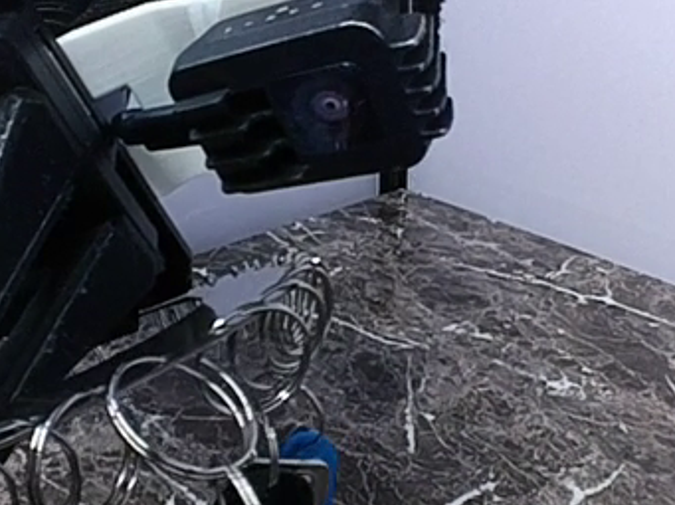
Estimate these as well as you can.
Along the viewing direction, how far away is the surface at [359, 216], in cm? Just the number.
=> 81.8
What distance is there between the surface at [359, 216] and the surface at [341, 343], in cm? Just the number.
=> 28.8
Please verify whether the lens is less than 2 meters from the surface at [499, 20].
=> yes
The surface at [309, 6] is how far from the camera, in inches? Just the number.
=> 5.0
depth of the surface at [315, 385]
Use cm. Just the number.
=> 50.1
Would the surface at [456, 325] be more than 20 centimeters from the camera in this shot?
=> yes
